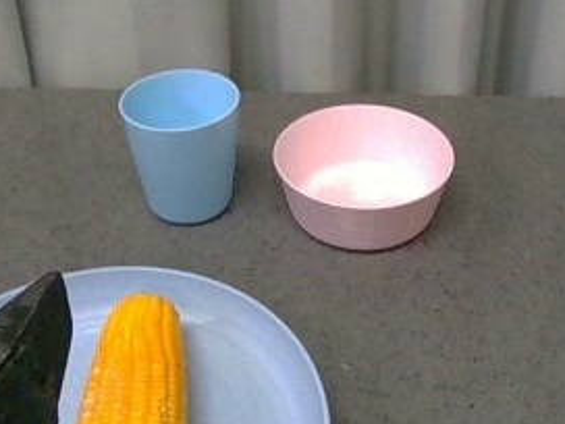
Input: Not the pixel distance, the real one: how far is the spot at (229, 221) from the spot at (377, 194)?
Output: About 104 millimeters
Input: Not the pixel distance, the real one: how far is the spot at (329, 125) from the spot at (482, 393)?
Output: About 230 millimeters
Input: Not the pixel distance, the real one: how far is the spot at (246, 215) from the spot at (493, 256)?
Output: About 166 millimeters
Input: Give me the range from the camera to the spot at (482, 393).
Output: About 442 millimeters
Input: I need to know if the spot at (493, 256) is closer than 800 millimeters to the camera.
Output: Yes
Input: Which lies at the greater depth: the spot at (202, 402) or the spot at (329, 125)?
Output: The spot at (329, 125)
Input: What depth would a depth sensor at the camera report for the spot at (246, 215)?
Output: About 571 millimeters
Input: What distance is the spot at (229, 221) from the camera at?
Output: About 565 millimeters
